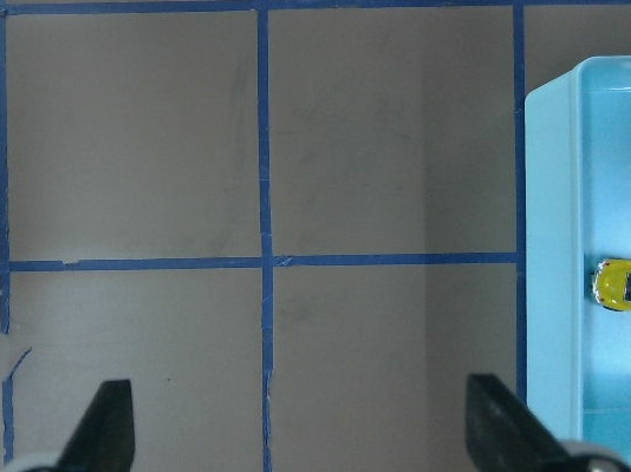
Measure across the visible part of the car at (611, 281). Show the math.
Real size ≈ 4.6 cm
Endpoints: (611, 259), (611, 309)
Size in the image = 309 - 259 = 50 px
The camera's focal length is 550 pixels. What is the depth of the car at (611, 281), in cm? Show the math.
Depth = focal length × real size / size in the image = 550 × 4.6 / 50 = 50.6 cm
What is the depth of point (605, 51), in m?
0.51
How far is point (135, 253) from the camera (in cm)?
51.3
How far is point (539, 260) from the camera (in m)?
0.48
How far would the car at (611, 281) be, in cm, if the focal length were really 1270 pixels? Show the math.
Depth = focal length × real size / size in the image = 1270 × 4.6 / 50 = 116.8 cm
